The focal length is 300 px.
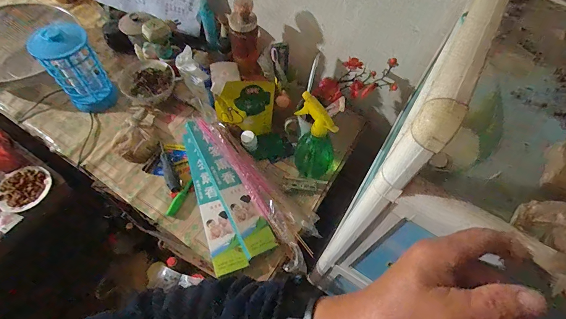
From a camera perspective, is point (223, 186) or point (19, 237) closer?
point (223, 186)

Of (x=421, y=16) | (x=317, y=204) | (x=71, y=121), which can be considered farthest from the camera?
(x=71, y=121)

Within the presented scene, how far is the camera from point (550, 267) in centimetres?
19.6

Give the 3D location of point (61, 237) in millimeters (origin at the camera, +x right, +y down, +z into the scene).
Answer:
(-818, 287, 1119)

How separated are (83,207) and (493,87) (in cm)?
127.0

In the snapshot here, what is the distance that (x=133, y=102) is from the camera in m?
0.754

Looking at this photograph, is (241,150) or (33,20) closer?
(241,150)

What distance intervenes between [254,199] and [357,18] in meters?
0.439

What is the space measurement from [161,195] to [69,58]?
1.195 ft

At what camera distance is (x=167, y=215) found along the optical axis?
639mm

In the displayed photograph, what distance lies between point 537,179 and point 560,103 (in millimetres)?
115

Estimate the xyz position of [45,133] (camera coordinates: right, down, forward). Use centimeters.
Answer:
(-57.0, -6.2, 72.7)

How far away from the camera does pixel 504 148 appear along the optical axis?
0.291 m

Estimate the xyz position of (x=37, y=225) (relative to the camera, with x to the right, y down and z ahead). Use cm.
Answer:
(-84.5, 22.5, 104.2)

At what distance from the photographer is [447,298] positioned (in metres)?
0.201

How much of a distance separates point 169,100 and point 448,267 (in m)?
0.721

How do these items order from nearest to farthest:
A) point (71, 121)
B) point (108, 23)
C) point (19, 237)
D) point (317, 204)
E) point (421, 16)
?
point (421, 16) < point (317, 204) < point (71, 121) < point (108, 23) < point (19, 237)

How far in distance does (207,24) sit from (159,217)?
0.551 meters

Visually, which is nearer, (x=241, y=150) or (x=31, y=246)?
(x=241, y=150)

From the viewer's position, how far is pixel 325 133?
603 mm

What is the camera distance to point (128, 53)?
889 millimetres

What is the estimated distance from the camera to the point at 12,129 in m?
1.091

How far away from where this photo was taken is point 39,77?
753 mm
